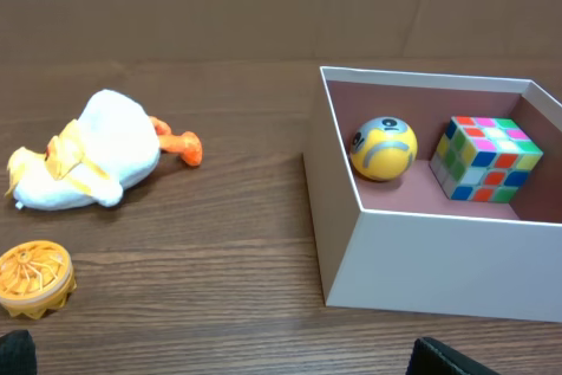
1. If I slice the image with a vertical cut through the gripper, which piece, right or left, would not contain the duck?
right
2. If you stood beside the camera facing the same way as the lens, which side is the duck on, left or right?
left
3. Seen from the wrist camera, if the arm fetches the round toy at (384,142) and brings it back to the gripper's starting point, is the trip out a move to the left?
no
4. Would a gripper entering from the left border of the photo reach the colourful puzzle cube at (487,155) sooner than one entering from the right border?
no
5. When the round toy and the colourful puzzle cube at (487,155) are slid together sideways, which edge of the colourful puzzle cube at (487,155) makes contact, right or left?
left
